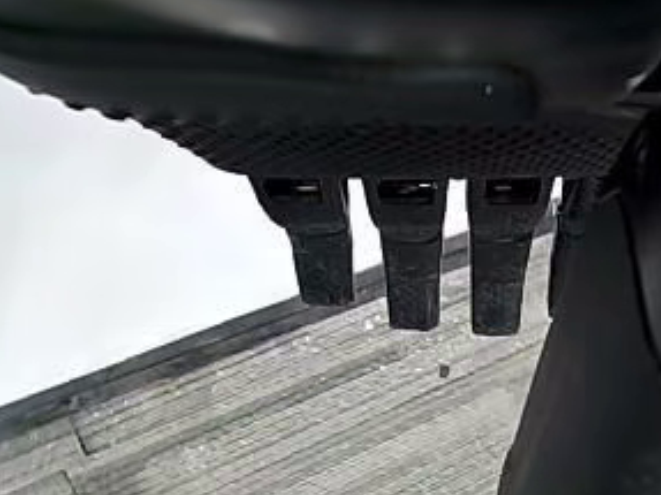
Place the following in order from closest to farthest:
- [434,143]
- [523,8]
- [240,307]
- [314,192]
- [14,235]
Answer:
[523,8], [434,143], [314,192], [14,235], [240,307]

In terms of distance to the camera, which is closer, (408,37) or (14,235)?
(408,37)

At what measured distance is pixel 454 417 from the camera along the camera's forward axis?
1.946 ft

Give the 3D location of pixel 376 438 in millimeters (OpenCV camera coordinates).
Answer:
(38, 160, 582)

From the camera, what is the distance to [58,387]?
1.854ft

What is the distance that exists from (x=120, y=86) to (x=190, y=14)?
12 mm

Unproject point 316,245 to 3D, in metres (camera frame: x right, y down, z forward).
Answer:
(-0.002, 0.000, 0.137)

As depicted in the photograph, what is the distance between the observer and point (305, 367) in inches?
23.20

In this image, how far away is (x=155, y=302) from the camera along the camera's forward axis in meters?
0.541

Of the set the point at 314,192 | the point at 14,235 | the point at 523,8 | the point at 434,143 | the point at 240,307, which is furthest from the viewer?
the point at 240,307

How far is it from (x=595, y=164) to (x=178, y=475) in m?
0.536

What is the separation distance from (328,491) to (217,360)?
139mm

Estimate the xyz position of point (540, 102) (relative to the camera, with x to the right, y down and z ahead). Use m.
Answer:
(0.019, -0.013, 0.061)

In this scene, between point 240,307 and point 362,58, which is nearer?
point 362,58

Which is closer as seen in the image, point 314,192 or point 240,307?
point 314,192

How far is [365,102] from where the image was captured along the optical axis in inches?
2.48

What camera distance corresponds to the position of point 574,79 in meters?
0.058

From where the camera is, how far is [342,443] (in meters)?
0.578

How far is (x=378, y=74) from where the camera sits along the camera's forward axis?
0.194 feet

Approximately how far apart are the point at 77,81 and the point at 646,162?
5.1cm

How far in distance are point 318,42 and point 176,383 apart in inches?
21.52

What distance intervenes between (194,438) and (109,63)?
537 millimetres

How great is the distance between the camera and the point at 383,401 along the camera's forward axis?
59.0 cm
